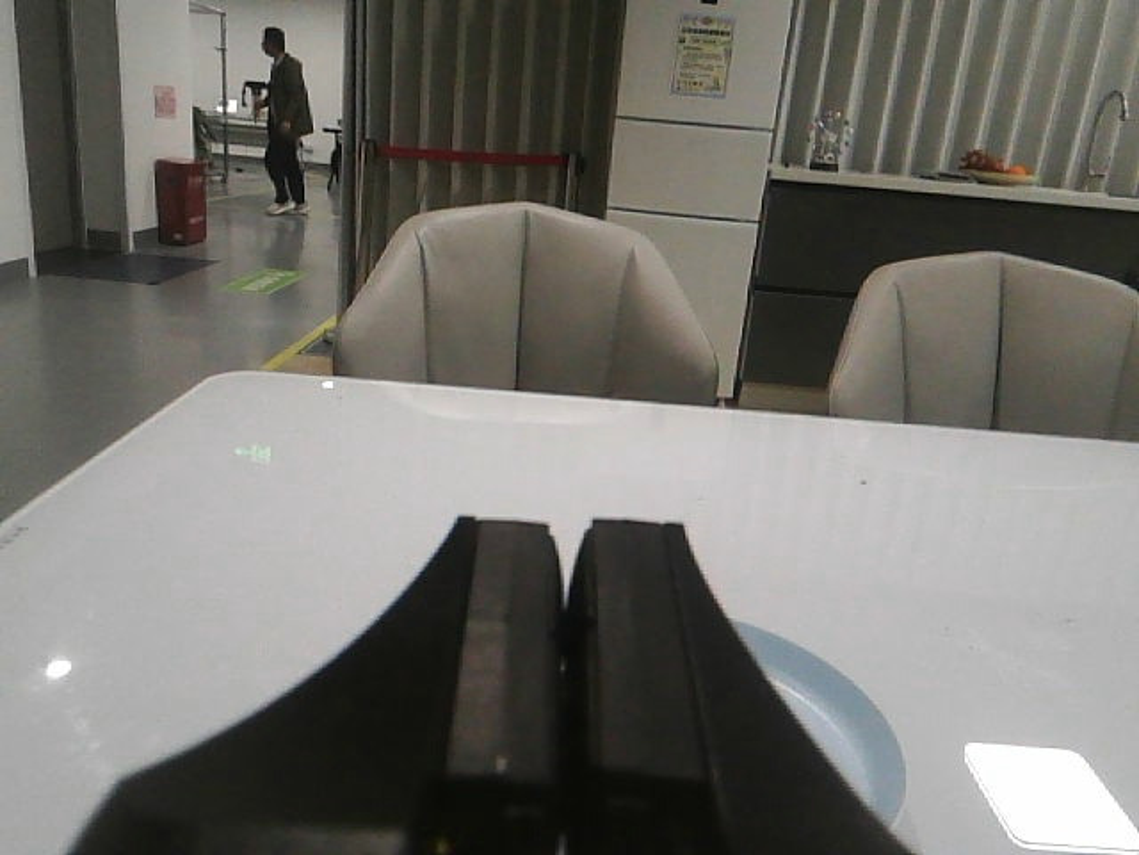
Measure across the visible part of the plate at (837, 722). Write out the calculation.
Actual size ≈ 10.4 cm
Edge pixels: (775, 634), (903, 796)
Apparent size = sqrt((903 - 775)^2 + (796 - 634)^2) = 206 px
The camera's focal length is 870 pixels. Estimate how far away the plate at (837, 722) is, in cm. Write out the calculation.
Distance from the camera = focal length * actual size / apparent size = 870 * 10.4 / 206 = 43.9 cm
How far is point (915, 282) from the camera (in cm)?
113.5
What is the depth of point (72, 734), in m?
0.386
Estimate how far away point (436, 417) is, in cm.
84.5
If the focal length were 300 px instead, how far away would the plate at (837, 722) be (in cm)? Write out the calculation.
Distance from the camera = focal length * actual size / apparent size = 300 * 10.4 / 206 = 15.1 cm
